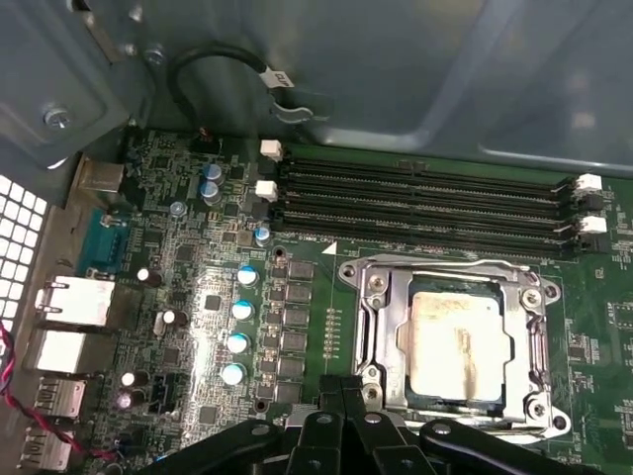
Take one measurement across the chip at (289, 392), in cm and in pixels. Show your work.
Actual size: about 1.1 cm
Edges: (274, 392), (300, 392)
Apparent size = 300 - 274 = 26 px
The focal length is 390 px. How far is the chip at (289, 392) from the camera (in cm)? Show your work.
Distance = focal length * actual size / apparent size = 390 * 1.1 / 26 = 16.5 cm
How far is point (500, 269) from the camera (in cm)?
17.9
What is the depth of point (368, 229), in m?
0.183
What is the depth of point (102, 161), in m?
0.168
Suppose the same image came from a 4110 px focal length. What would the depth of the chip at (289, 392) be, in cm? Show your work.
Distance = focal length * actual size / apparent size = 4110 * 1.1 / 26 = 173.9 cm
